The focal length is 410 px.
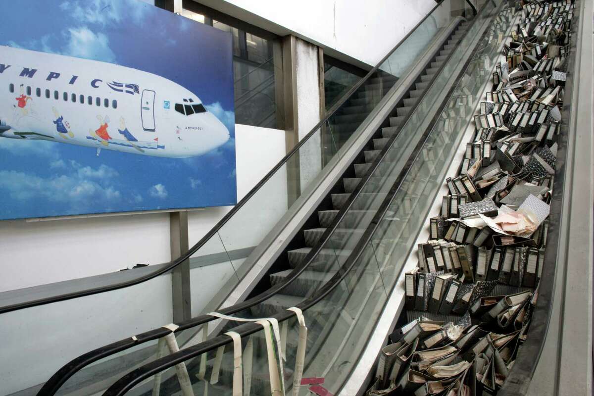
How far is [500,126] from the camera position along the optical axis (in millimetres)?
4797

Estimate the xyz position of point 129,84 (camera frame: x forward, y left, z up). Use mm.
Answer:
(3316, 1345, 915)

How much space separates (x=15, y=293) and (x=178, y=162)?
1595 millimetres

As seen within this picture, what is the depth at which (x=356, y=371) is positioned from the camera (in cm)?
260

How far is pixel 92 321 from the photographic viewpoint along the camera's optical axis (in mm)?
2414

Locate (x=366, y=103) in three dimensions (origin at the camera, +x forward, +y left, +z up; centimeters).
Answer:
(570, -95, 131)

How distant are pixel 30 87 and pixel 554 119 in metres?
4.90

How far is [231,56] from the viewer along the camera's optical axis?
14.0 ft

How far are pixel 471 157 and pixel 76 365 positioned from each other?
4.11 meters

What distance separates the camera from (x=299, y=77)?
17.7ft

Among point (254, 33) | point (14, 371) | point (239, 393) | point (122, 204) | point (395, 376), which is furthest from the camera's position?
point (254, 33)

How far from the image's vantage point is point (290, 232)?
13.4 ft

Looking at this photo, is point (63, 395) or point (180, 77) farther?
point (180, 77)

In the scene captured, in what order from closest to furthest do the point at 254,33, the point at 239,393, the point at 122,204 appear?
the point at 239,393 < the point at 122,204 < the point at 254,33

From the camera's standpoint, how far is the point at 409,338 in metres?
2.69

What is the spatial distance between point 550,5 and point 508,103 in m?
5.08

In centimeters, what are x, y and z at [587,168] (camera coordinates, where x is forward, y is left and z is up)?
(226, -160, 16)

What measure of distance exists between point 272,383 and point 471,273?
2116mm

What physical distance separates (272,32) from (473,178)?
2995 mm

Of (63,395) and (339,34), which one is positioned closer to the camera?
(63,395)

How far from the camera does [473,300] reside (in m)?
3.06

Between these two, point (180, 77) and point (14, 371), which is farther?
point (180, 77)

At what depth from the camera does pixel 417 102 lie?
15.3ft
